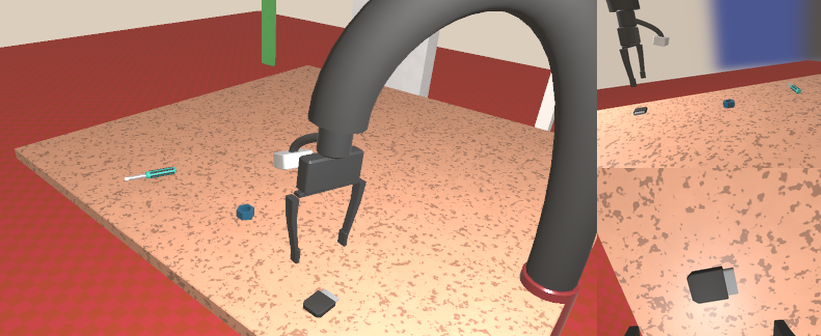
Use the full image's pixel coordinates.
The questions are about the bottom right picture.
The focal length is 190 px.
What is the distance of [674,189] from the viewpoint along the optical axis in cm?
19.1

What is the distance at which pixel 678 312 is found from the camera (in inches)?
9.09

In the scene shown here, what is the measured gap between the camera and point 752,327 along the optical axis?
0.232 meters

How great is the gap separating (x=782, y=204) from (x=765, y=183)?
26 millimetres

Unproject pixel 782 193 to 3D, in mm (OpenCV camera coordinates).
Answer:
(70, -56, 188)

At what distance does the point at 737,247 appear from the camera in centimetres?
20.5

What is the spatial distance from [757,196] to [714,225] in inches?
1.98

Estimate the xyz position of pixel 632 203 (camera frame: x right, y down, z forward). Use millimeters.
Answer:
(-80, -50, 196)

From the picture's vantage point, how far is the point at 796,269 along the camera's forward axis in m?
0.209

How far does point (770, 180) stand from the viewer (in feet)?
0.607

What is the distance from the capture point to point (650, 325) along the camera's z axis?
0.782ft

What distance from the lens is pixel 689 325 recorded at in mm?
236

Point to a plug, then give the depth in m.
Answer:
(712, 284), 0.207 m
